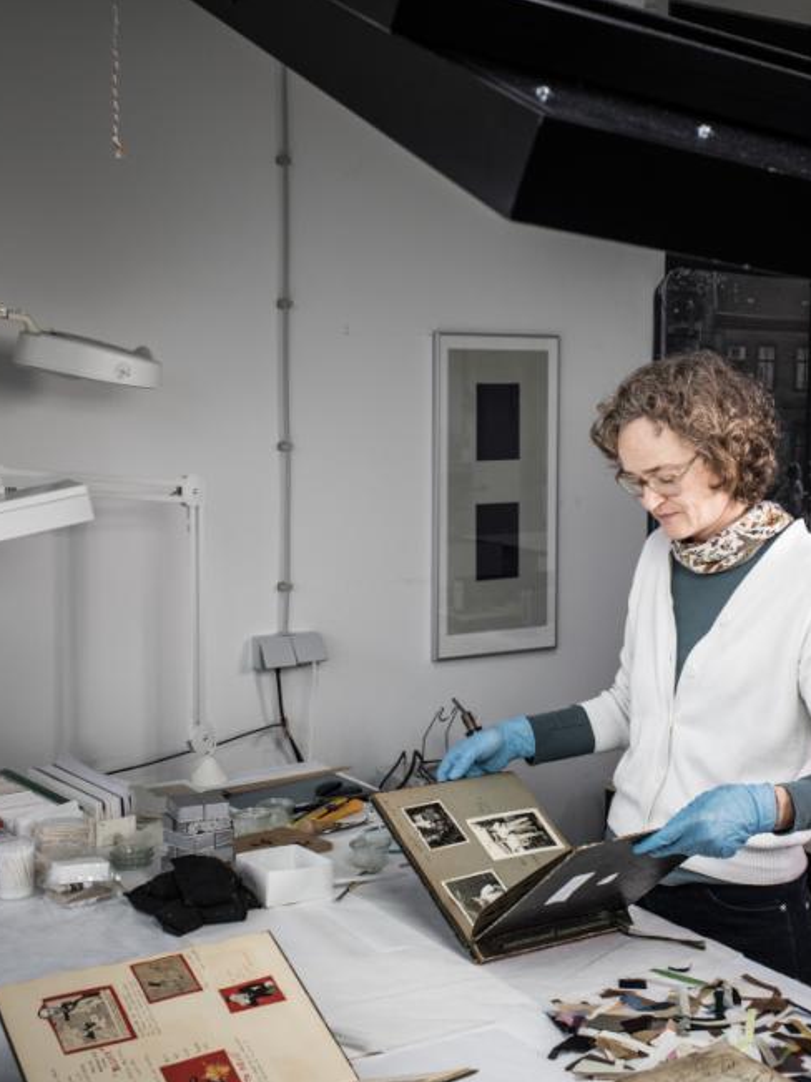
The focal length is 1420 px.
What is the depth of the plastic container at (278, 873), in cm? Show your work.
Endpoints: (237, 873), (331, 859)
Actual size: about 14.9 cm
Size in the image = sqrt((331 - 237)^2 + (873 - 859)^2) = 95 px
Distance from the camera = focal length * actual size / size in the image = 1420 * 14.9 / 95 = 222.7 cm
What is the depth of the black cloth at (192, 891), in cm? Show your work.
Endpoints: (158, 925), (235, 870)
Actual size: about 14.4 cm
Size in the image = sqrt((235 - 158)^2 + (925 - 870)^2) = 95 px
Distance from the camera = focal length * actual size / size in the image = 1420 * 14.4 / 95 = 215.2 cm
